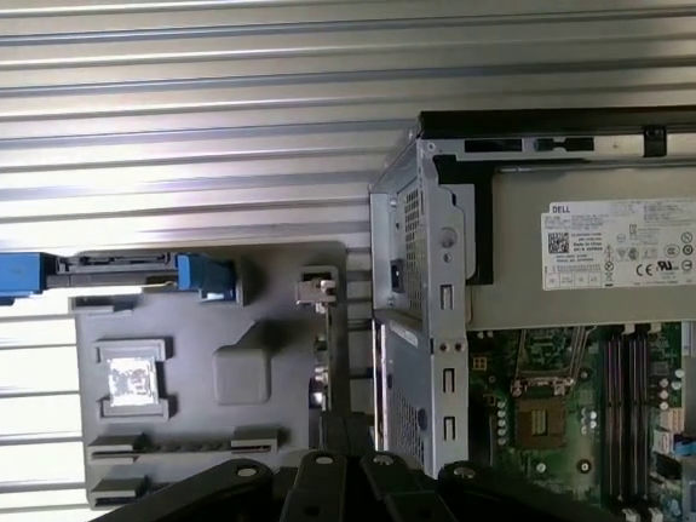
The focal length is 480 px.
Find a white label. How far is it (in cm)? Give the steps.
Pixel: (614, 242)
Edge pixels: (618, 200), (620, 286)
Size in the image = √((620 - 618)² + (286 - 200)²) = 86 px
Real size ≈ 4.2 cm
Depth = focal length · real size / size in the image = 480 · 4.2 / 86 = 23.4 cm
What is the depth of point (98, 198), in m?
0.380
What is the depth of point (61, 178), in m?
0.379
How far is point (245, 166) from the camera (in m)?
0.380
